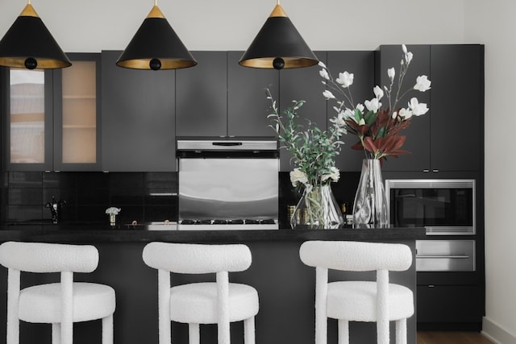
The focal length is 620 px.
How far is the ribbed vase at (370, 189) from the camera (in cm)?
318.4
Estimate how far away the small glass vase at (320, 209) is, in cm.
318.9
